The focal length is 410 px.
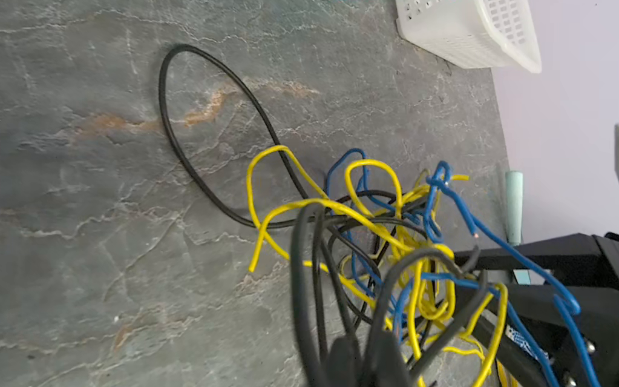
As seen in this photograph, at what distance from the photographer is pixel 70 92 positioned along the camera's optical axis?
0.617 ft

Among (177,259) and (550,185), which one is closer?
(177,259)

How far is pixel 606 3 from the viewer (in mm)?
632

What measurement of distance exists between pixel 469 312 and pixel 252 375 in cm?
12.7

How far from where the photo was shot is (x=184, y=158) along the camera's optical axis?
0.733 feet

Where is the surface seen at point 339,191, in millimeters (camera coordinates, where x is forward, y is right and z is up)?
(318, 25, 3)

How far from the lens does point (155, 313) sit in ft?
0.676

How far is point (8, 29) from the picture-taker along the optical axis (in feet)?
0.570

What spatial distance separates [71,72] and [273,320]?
6.31 inches

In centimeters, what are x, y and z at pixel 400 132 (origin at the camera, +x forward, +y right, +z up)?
(40.5, 9.5, 5.8)

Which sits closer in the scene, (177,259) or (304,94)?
(177,259)

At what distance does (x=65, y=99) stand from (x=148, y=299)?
91 millimetres

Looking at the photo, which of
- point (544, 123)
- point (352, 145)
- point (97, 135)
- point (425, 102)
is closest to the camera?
point (97, 135)

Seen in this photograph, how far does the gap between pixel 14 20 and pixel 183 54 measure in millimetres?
76

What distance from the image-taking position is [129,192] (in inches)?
7.98

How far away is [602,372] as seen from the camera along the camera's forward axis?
0.580ft

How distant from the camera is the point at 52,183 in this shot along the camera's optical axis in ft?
0.592

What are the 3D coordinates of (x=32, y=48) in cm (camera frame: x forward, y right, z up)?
(17.9, -11.5, 5.8)

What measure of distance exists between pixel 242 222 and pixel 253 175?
2.8 centimetres

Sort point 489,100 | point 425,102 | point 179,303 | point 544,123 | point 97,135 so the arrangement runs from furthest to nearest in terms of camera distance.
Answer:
point 544,123
point 489,100
point 425,102
point 179,303
point 97,135

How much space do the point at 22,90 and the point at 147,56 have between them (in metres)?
0.058

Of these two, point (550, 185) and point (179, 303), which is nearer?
point (179, 303)

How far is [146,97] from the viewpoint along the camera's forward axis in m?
0.213
